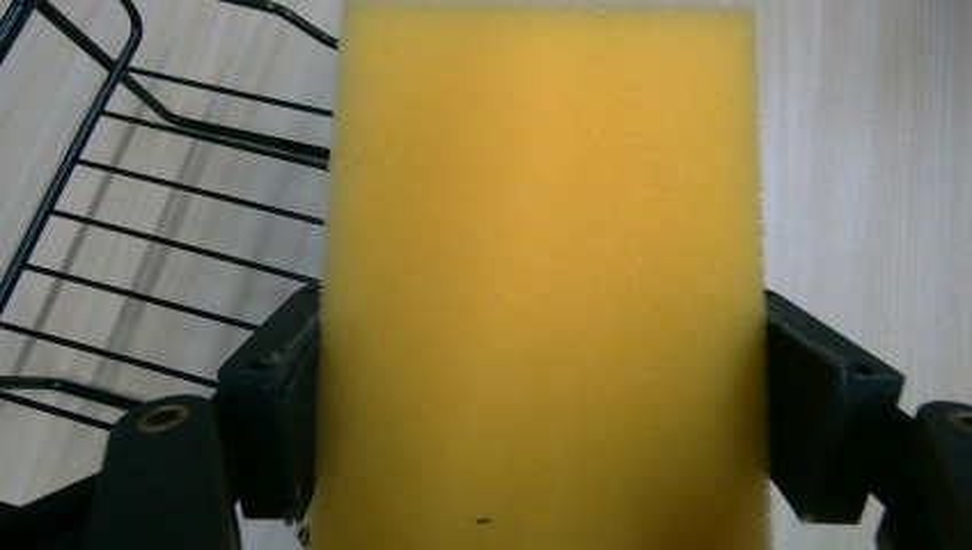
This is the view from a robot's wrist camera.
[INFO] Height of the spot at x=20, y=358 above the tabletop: 0 millimetres.
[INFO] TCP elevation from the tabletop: 62 millimetres.
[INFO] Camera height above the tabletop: 174 millimetres.
